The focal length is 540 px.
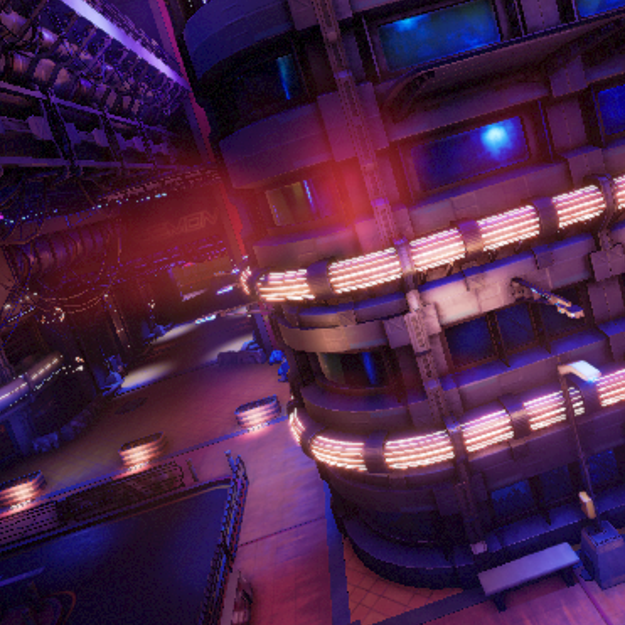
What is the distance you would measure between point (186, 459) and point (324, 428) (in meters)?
14.7

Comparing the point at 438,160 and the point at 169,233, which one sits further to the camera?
the point at 169,233

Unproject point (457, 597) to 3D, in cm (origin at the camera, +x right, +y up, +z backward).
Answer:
(387, -729, -1489)

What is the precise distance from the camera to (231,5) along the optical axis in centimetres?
1179

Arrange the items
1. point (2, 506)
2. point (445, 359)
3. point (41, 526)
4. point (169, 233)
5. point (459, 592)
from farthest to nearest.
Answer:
1. point (169, 233)
2. point (2, 506)
3. point (41, 526)
4. point (459, 592)
5. point (445, 359)

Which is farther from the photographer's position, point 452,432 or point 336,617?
point 336,617

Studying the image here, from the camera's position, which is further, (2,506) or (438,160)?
(2,506)

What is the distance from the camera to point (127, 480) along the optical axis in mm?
25592

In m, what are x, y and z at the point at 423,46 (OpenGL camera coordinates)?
(2.72, 6.53, -12.23)

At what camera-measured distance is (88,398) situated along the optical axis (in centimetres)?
4158

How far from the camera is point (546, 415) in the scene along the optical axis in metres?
13.0

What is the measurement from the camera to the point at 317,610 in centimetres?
1630

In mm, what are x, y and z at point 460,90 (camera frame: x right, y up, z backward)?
(3424, 5148, -11577)

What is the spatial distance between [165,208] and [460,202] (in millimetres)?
29038

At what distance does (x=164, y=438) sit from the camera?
29975 millimetres

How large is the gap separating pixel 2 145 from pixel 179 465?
1537cm

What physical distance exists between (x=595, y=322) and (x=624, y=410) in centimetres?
242

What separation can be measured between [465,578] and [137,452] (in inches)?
767

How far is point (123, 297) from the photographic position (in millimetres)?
53690

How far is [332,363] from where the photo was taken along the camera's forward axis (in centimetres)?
1546

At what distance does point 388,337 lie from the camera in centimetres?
1318

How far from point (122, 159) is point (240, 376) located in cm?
1781

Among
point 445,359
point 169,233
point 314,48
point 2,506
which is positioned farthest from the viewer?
point 169,233
